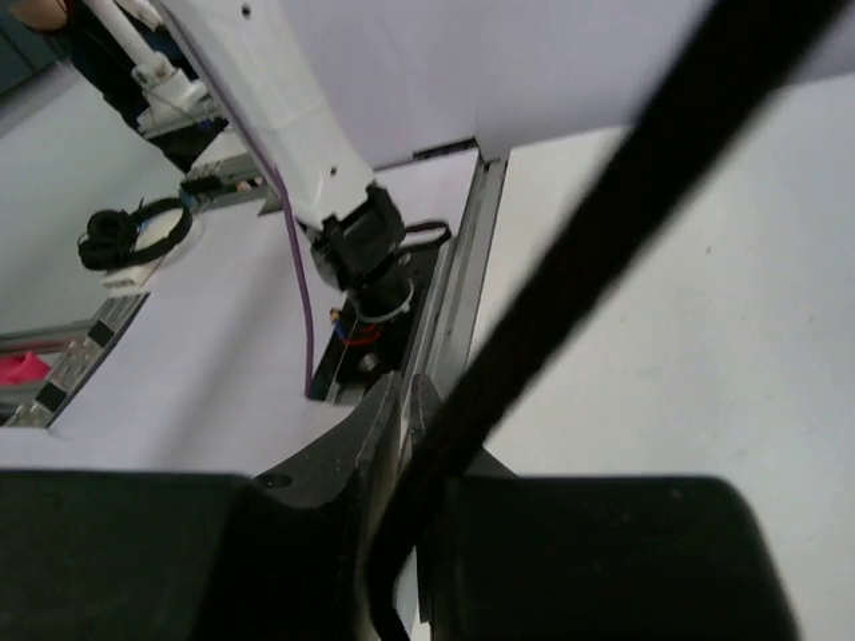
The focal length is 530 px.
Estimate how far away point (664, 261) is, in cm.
45.4
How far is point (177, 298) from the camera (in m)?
0.746
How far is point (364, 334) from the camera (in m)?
0.526
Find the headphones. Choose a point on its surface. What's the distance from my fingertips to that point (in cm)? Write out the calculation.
Where the fingertips would meet: at (405, 386), depth ≈ 14.9 cm
Headphones: at (104, 247), depth ≈ 81.1 cm
Forward = object depth − fingertip depth = 81.1 − 14.9 = 66.2 cm
Right of the fingertips ≈ -49.9 cm
Down from the fingertips ≈ -14.3 cm
Straight-line distance = √(forward² + right² + down²) = √(66.2² + (-49.9)² + (-14.3)²) = 84.1 cm
